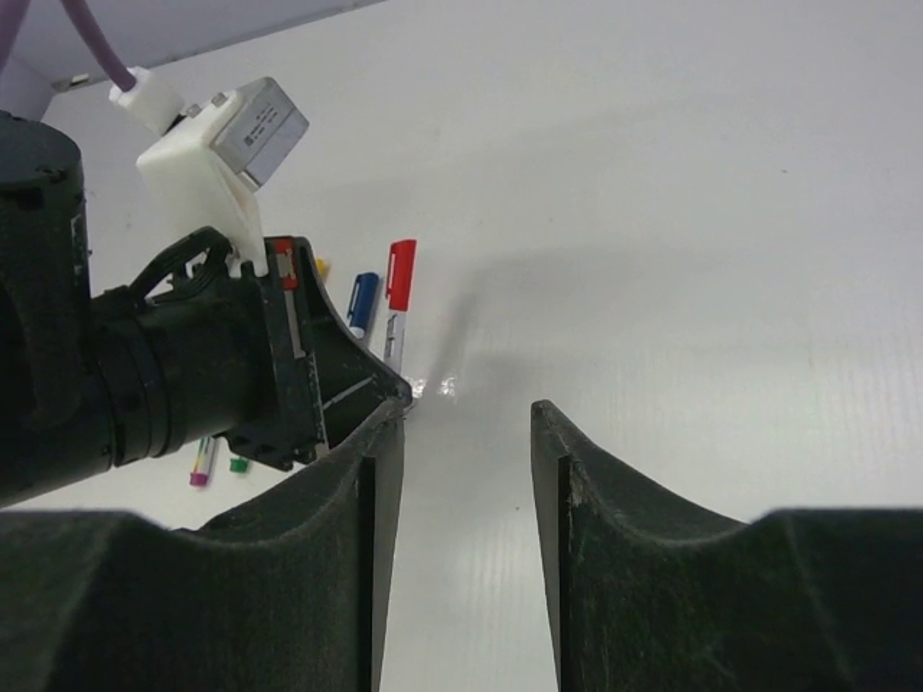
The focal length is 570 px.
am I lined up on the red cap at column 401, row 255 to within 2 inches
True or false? False
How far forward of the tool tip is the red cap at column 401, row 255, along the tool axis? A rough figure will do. Approximately 8 inches
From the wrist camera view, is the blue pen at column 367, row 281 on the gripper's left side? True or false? True
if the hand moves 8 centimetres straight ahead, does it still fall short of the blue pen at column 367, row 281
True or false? True
